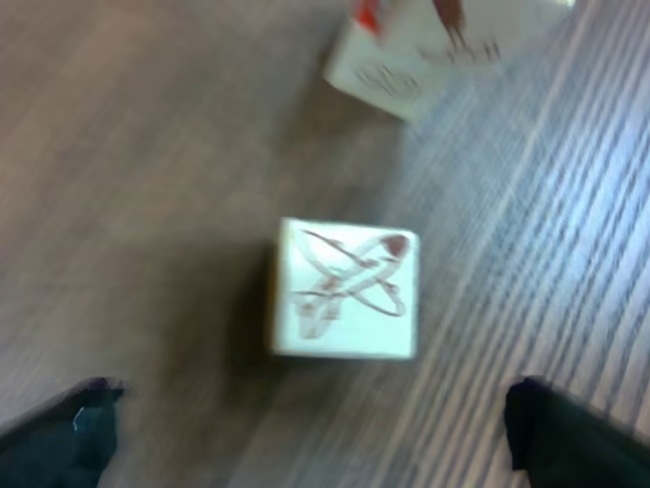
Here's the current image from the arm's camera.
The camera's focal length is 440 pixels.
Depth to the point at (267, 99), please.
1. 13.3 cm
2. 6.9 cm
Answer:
1. 13.3 cm
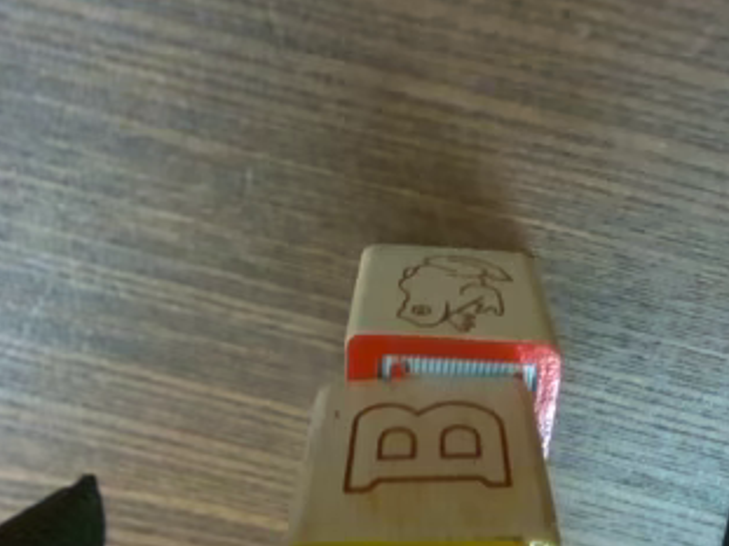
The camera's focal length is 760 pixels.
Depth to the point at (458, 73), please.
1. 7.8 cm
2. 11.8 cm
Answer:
2. 11.8 cm
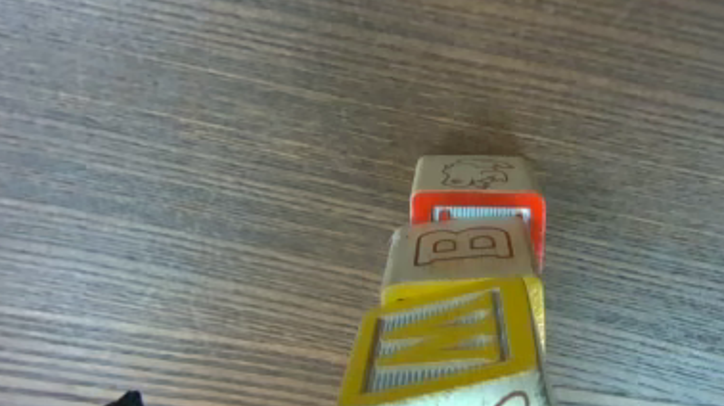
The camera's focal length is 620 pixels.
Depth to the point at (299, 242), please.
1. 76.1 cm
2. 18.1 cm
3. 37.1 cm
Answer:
2. 18.1 cm
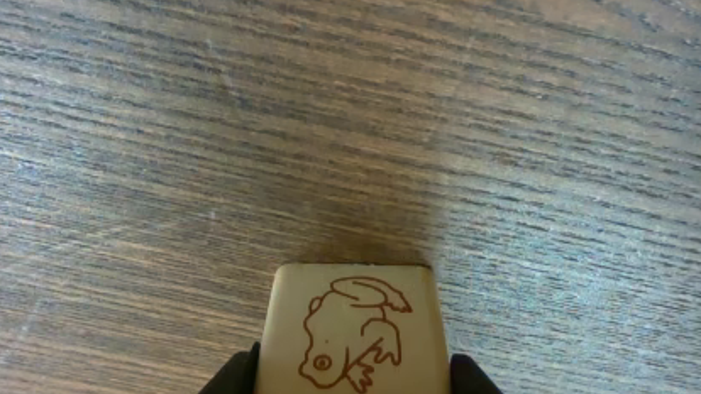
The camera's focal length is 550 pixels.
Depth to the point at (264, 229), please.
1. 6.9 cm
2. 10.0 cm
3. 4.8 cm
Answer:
2. 10.0 cm
